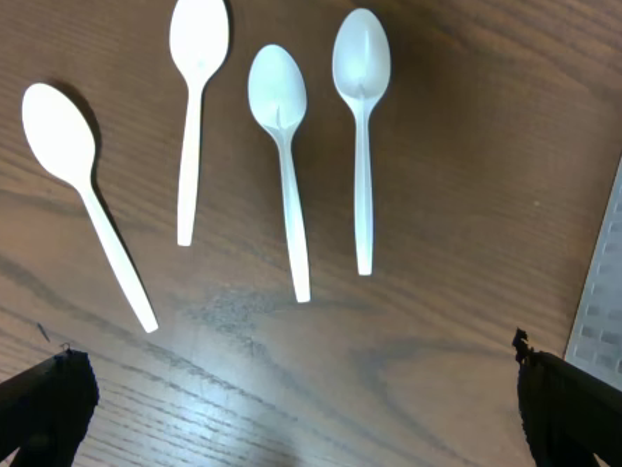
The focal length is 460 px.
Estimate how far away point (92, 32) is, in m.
0.296
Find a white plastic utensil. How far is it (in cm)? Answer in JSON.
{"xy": [277, 94], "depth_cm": 29.1}
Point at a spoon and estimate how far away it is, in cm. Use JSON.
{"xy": [56, 129], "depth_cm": 28.2}
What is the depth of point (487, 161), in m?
0.298
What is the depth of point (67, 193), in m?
0.288
